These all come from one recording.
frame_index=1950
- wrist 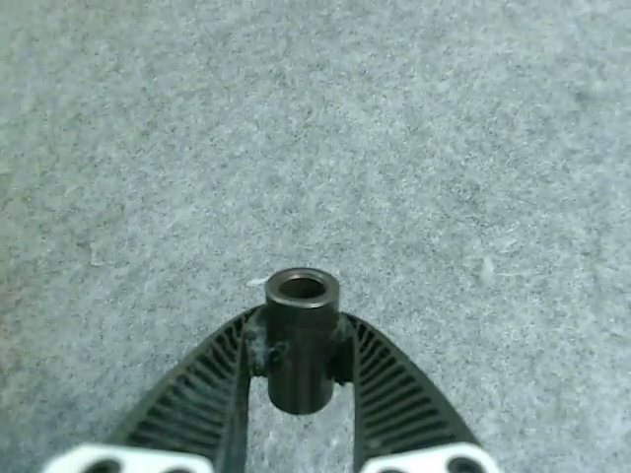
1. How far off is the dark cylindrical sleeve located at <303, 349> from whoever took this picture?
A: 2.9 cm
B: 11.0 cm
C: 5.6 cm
B
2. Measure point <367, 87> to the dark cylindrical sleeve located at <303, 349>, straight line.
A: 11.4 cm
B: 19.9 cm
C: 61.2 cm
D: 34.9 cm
B
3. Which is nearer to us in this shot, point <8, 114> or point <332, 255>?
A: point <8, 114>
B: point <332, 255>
B
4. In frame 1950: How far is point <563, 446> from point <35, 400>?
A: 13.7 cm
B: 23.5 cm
B
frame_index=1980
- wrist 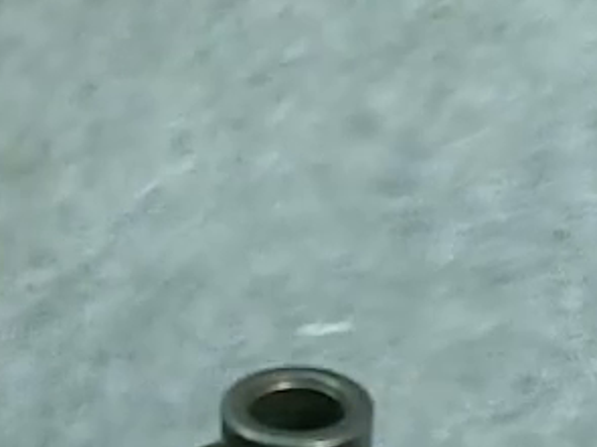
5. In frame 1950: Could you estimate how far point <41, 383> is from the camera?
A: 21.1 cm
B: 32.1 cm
A
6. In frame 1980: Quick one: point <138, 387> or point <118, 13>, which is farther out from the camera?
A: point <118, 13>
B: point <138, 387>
A
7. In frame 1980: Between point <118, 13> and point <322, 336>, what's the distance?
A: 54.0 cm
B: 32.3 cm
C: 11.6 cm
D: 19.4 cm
C
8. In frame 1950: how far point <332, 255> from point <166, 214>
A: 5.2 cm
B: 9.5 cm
B
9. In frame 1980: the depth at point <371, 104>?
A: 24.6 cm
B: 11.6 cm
A
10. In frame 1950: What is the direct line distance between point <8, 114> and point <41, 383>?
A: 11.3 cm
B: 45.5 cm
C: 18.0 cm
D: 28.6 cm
C
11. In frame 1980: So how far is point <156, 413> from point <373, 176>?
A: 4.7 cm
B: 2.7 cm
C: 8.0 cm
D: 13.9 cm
C
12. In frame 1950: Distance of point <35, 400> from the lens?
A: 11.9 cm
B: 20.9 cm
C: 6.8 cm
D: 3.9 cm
B
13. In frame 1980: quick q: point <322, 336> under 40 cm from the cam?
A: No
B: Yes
B
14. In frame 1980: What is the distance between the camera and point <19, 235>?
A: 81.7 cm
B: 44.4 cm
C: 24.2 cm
C
